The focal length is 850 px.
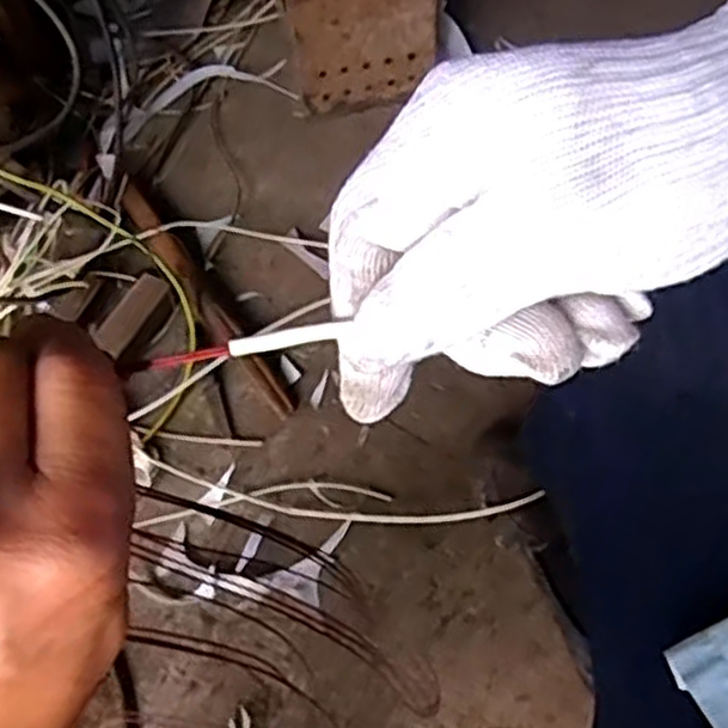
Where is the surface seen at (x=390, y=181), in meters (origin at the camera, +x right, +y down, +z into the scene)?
(0.007, -0.048, 0.217)

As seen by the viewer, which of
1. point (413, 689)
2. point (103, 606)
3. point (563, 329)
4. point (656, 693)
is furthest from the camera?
point (413, 689)

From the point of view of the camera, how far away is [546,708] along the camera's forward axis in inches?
31.98

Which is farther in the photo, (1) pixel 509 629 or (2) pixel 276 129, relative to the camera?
(2) pixel 276 129

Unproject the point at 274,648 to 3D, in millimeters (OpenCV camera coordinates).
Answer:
(-87, 276, 852)

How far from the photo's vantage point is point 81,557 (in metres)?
0.186

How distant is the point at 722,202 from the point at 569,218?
0.035 m

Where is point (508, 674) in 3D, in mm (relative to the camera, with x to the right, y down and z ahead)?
(138, 295, 829)

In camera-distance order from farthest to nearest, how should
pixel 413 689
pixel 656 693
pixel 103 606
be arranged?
pixel 413 689, pixel 656 693, pixel 103 606

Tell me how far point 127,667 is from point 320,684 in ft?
0.617

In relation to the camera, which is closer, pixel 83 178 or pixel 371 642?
pixel 371 642

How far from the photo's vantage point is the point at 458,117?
0.205 meters

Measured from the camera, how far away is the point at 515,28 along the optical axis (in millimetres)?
1184

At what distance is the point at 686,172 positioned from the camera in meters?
0.188

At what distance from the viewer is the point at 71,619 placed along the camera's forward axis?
19.1 cm

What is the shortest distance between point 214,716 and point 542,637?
323mm

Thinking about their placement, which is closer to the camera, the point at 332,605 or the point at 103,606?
the point at 103,606

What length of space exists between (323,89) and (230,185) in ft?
0.589

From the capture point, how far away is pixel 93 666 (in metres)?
0.205

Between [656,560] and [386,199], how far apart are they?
353mm

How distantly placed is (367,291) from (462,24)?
1060mm

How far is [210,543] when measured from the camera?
2.923ft

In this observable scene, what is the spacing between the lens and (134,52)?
3.900 ft
